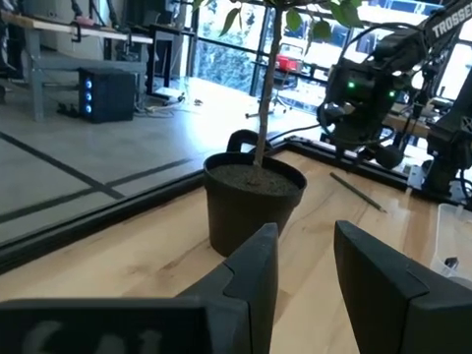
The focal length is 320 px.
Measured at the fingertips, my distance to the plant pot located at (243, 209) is 8.9 in.
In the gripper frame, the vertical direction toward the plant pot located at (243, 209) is down.
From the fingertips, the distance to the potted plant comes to 11.2 in.
